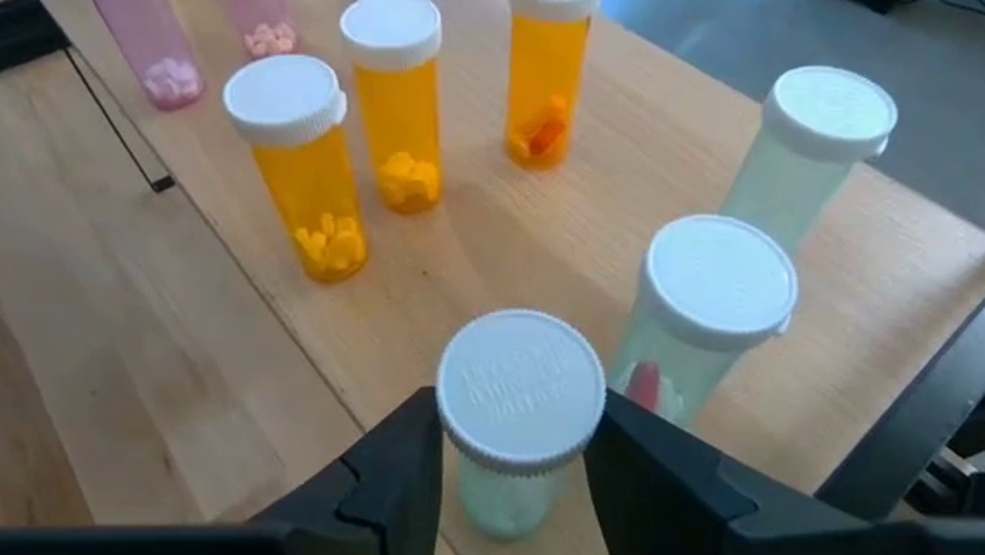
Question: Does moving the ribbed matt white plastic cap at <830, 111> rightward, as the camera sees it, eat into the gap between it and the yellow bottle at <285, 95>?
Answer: no

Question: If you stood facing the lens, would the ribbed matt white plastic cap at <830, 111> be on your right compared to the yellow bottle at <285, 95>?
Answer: no

